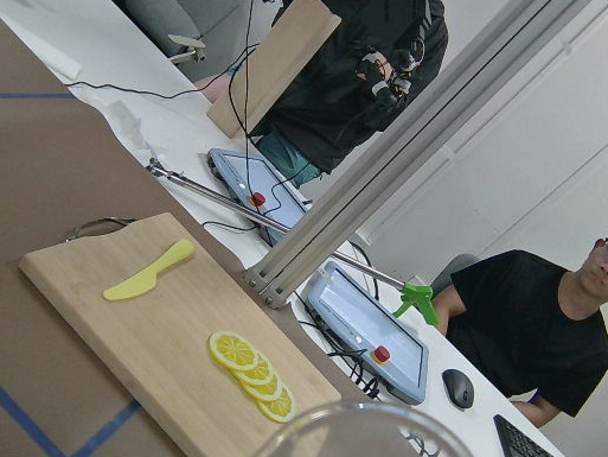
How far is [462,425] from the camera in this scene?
3.740 ft

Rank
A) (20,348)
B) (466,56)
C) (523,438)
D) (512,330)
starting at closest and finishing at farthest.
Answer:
(20,348) < (466,56) < (523,438) < (512,330)

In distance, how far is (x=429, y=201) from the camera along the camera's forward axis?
259.5cm

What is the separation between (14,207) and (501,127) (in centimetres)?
223.0

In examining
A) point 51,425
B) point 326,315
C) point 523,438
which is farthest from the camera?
point 523,438

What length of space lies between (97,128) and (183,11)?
1834 mm

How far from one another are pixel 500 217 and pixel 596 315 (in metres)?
0.934

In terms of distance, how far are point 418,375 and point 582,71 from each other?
176.4 centimetres

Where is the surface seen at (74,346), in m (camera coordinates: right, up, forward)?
(-0.206, -0.105, 0.495)

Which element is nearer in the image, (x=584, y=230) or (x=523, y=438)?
(x=523, y=438)

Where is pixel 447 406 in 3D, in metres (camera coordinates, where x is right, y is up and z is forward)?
(0.303, -0.376, 1.150)

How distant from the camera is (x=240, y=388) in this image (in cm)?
57.6

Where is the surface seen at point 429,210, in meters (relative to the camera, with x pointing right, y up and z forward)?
(0.599, 0.085, 2.604)

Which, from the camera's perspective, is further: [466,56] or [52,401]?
[466,56]

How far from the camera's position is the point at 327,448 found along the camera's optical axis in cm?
20.0

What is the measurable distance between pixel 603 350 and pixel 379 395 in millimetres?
945

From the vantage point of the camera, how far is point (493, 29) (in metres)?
0.595

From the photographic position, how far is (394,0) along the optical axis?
120.8 cm

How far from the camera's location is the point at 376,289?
1.303m

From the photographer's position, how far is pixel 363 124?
172.0 centimetres

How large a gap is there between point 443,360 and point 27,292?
1.037 metres

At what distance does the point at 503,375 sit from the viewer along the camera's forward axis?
164.5cm

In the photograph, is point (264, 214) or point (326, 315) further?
point (264, 214)
